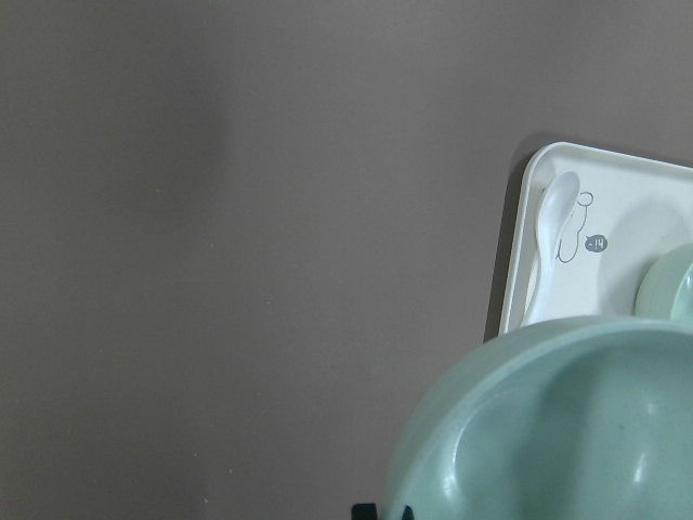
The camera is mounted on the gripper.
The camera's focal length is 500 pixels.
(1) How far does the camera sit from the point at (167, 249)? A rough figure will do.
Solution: 30 cm
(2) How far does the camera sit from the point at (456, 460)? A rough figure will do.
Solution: 20 cm
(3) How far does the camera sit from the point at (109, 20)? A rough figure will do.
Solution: 27 cm
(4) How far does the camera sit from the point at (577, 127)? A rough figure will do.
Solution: 42 cm
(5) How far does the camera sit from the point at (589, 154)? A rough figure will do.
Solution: 42 cm
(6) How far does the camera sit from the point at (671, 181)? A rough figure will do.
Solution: 48 cm
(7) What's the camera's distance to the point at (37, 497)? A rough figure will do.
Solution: 30 cm
